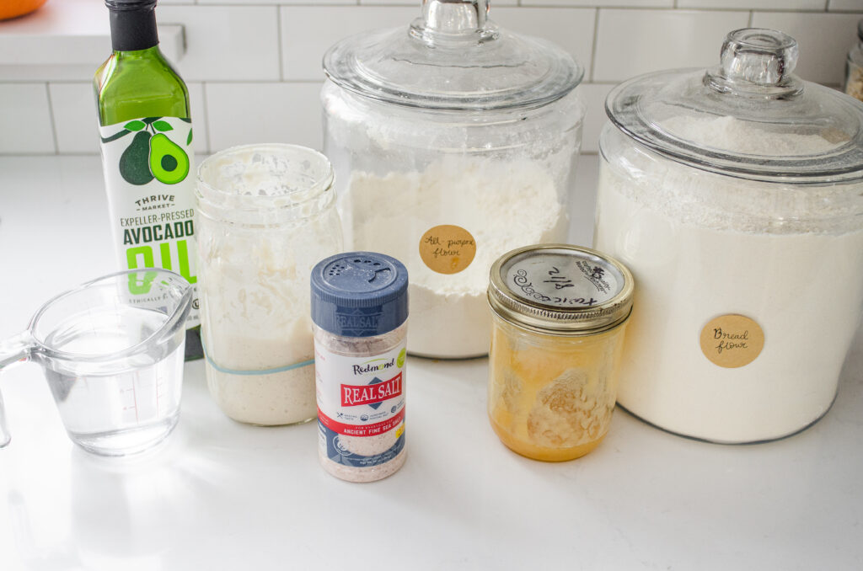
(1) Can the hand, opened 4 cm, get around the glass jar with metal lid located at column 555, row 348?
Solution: No.
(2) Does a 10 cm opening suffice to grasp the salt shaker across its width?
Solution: Yes.
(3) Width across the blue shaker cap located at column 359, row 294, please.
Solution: 5.7 cm.
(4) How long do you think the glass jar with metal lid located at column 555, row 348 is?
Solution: 13.9 cm.
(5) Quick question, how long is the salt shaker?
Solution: 14.1 cm.
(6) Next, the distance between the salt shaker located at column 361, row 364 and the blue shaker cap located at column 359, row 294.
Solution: 4.6 cm.
